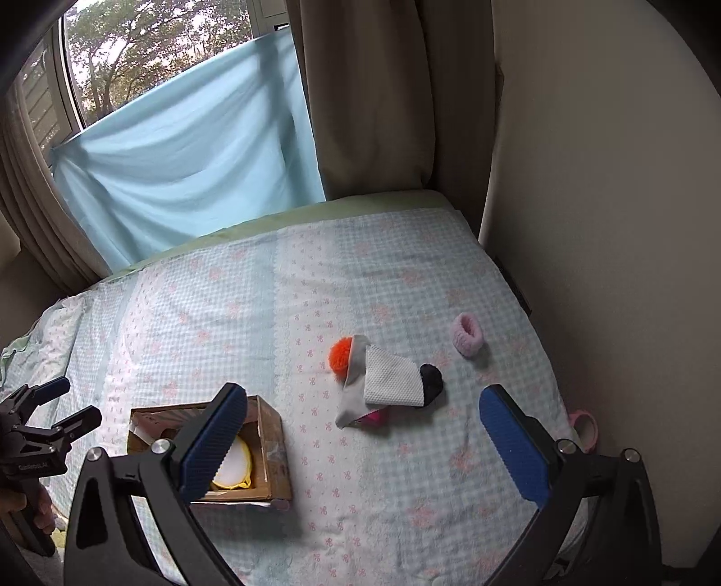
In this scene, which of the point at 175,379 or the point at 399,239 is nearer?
the point at 175,379

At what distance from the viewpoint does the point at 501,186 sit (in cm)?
74.0

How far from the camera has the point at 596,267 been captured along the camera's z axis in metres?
0.430

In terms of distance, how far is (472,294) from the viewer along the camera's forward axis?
0.580 m

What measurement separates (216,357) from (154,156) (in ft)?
2.904

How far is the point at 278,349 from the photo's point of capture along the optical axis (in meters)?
0.566

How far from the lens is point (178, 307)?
0.675 metres

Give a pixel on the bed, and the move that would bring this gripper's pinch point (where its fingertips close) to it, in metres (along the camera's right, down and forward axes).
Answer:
[225, 316], offset (-0.337, -0.018, 0.503)

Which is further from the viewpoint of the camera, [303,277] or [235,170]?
[235,170]

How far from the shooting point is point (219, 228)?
3.592ft

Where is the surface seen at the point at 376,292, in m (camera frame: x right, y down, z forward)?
(0.034, -0.035, 0.616)

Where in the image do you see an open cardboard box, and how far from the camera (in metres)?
(275, 455), 0.380 metres

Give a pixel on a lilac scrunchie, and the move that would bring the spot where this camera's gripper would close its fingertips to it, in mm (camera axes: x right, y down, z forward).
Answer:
[469, 334], offset (205, 12, 369)

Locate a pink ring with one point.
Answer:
(586, 426)

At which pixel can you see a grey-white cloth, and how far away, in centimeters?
[383,383], 43.8 centimeters

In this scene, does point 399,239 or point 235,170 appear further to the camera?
point 235,170

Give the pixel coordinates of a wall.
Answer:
(609, 226)

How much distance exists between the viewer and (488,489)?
0.343m

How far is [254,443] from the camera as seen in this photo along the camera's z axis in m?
0.440

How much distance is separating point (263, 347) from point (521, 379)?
531 mm

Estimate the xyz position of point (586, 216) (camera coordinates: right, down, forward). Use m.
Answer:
(0.489, -0.200, 0.425)

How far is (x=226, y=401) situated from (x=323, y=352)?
1.502 feet

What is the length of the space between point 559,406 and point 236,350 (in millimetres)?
680
